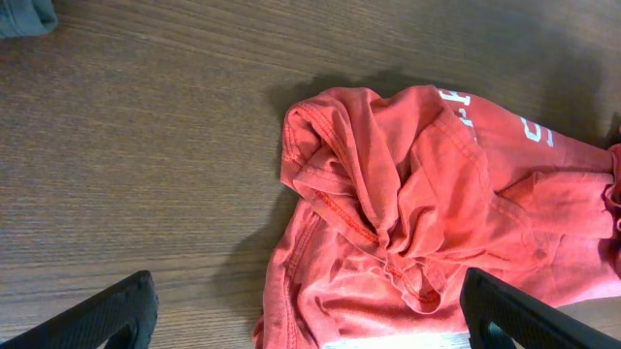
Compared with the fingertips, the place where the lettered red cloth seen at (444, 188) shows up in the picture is higher.
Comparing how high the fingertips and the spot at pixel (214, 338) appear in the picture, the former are higher.
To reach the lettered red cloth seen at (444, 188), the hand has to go right.
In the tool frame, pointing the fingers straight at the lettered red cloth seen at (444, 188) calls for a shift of 101mm to the right and 40mm down.
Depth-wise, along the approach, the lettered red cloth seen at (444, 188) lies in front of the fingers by 136mm.
